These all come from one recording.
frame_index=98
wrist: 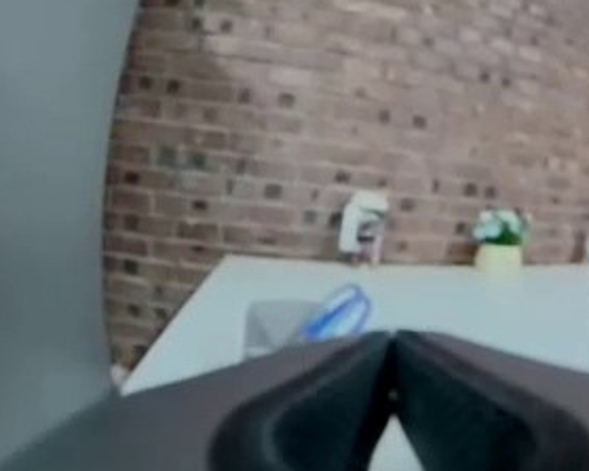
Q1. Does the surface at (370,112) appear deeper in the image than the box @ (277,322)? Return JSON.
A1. {"result": true}

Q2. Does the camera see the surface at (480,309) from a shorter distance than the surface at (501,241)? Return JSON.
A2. {"result": true}

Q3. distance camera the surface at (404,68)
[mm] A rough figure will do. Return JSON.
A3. {"result_mm": 734}

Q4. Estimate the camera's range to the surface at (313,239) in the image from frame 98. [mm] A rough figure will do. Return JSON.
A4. {"result_mm": 833}

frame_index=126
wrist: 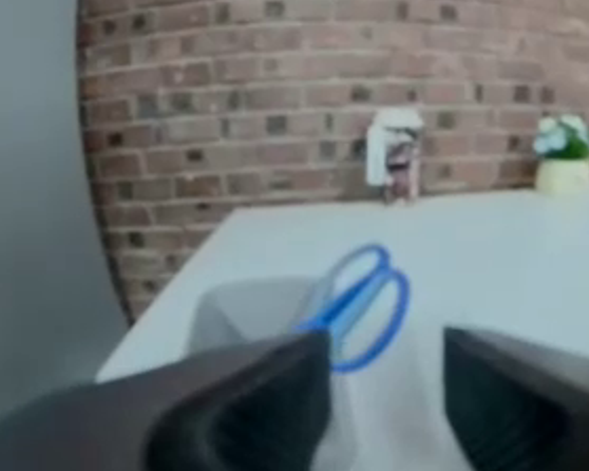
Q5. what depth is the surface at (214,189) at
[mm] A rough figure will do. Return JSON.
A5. {"result_mm": 689}

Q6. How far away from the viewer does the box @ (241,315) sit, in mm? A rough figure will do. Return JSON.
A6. {"result_mm": 224}

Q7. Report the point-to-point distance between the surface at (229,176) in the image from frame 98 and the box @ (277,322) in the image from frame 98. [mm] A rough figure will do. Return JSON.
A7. {"result_mm": 515}

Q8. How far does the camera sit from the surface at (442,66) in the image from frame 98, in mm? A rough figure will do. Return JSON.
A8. {"result_mm": 730}

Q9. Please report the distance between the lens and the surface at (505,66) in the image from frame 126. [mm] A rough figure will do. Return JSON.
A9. {"result_mm": 518}

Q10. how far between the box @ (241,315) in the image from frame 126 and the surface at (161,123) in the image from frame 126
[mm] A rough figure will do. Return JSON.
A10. {"result_mm": 564}

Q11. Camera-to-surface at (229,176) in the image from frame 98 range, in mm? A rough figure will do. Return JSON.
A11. {"result_mm": 801}

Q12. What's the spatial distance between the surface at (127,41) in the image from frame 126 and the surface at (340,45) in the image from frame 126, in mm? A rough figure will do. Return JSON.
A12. {"result_mm": 451}

